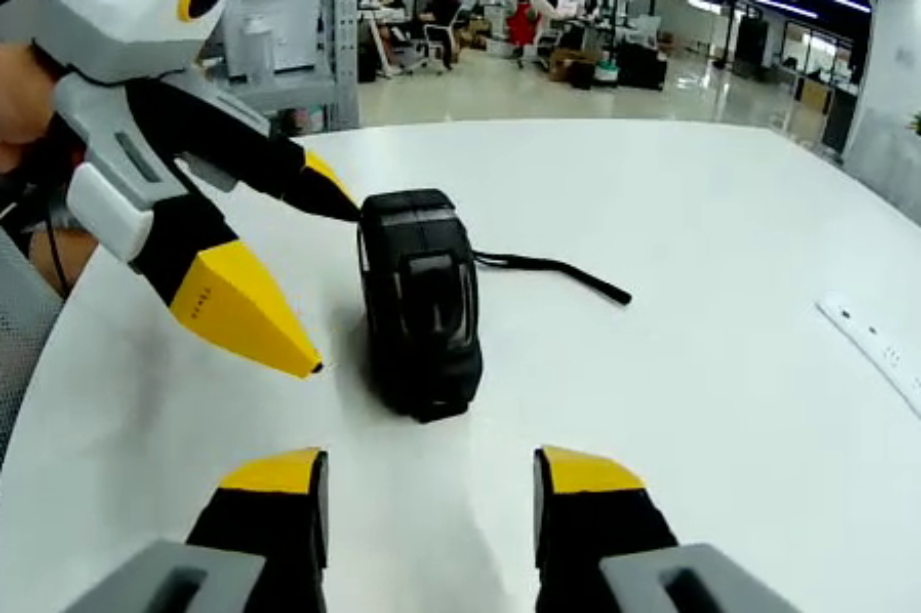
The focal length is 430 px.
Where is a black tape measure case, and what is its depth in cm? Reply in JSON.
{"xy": [417, 255], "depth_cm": 17.5}
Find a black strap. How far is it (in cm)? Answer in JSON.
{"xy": [517, 263], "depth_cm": 29.9}
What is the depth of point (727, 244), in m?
0.337
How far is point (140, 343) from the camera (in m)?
0.222
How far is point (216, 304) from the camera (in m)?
0.116
